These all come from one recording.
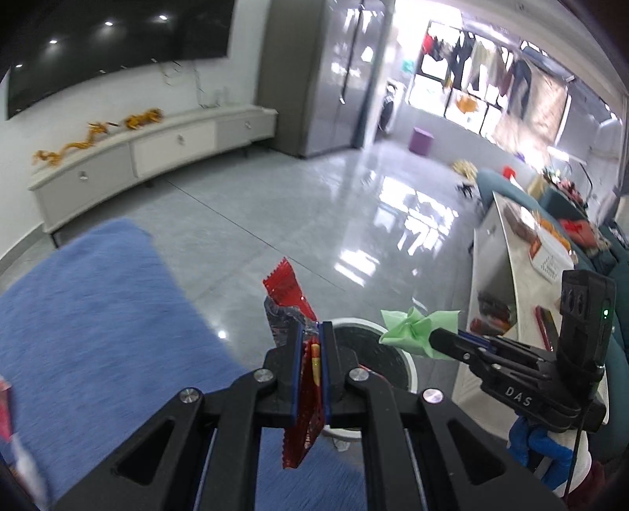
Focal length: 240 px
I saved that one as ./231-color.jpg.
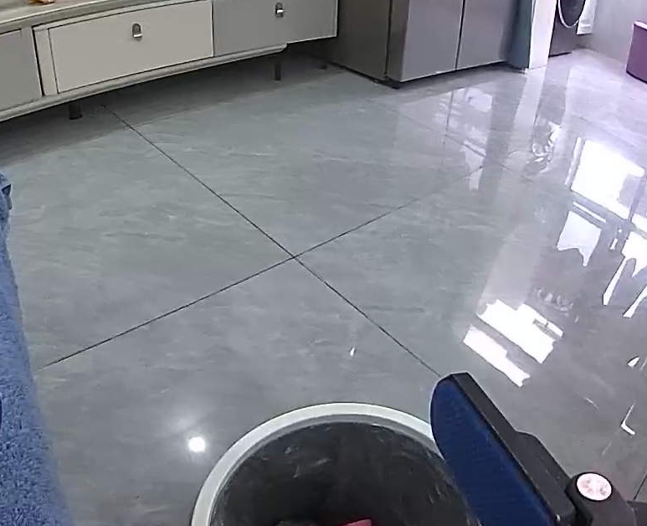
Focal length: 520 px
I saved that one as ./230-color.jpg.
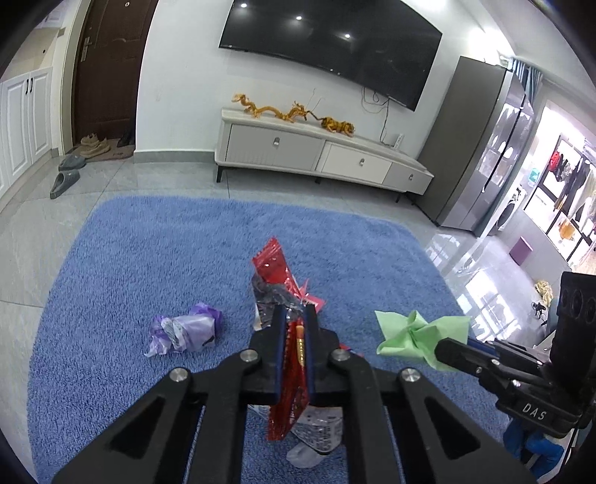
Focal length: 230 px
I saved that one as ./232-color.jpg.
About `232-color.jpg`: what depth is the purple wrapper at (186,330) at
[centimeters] about 15.8 cm
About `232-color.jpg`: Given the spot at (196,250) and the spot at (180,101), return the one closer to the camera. the spot at (196,250)
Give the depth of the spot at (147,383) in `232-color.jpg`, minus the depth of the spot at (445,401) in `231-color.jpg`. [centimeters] 7.4 cm
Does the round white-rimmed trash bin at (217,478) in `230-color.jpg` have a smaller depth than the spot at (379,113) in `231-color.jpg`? yes
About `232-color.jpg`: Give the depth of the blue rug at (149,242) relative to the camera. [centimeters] about 24.1 cm
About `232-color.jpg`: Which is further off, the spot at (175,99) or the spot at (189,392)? the spot at (175,99)
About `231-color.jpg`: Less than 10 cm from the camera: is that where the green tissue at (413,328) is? no
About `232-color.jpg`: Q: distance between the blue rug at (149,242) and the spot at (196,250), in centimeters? about 6.4 cm
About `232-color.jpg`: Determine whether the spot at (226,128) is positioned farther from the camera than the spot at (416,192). no
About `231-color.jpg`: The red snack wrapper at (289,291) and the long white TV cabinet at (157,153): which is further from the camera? the long white TV cabinet
